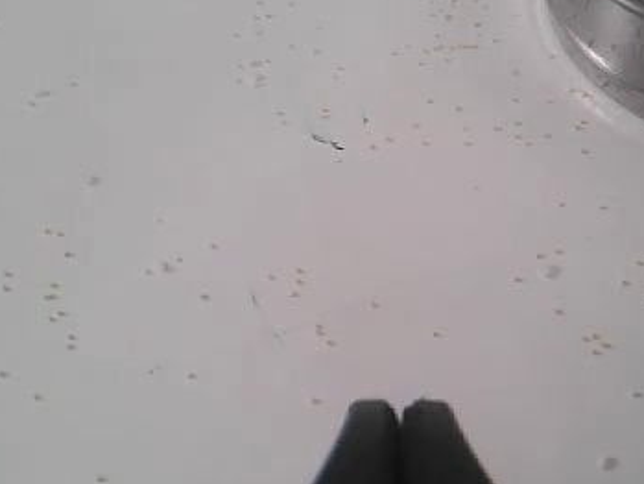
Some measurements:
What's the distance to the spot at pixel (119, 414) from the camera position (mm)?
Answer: 261 mm
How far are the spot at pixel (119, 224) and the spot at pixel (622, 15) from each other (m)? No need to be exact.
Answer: 0.18 m
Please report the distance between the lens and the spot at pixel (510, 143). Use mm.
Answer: 309 mm
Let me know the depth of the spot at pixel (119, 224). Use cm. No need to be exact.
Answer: 31 cm
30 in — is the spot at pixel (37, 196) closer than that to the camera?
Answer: yes
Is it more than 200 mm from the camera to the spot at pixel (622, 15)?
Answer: yes
